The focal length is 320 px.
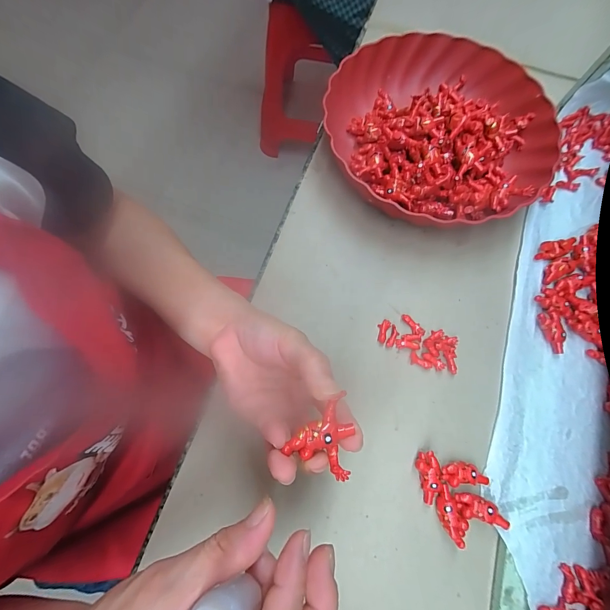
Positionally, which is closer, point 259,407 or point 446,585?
point 259,407

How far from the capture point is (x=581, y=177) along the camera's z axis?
0.351 m

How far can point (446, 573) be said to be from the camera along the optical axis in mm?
258

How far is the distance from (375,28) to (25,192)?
48.5 centimetres

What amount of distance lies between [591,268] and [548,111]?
174 millimetres

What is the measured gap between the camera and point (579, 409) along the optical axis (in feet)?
0.925

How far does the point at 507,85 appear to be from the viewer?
36.8 centimetres

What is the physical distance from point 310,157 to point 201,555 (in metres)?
0.366

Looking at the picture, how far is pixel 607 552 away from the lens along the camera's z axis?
0.245 m

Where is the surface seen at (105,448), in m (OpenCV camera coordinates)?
(-0.148, 0.106, 0.237)

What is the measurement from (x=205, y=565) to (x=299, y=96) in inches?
64.59

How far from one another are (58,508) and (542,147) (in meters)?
0.528

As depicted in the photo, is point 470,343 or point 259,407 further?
point 470,343

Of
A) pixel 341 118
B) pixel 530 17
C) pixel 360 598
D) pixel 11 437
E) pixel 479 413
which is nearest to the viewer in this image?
pixel 11 437

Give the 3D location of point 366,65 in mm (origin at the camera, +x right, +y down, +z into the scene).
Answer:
(69, -270, 361)

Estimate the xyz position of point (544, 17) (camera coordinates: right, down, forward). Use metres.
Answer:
(0.425, -0.509, 0.568)

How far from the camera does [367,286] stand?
330 millimetres

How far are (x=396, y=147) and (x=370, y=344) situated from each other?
206 millimetres

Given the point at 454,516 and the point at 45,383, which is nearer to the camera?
the point at 45,383

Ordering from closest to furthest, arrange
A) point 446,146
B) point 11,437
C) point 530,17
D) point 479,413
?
point 11,437 → point 479,413 → point 446,146 → point 530,17

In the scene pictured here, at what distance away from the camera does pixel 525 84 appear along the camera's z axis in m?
0.355

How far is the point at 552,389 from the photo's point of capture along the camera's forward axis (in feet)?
0.942

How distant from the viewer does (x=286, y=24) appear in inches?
33.14
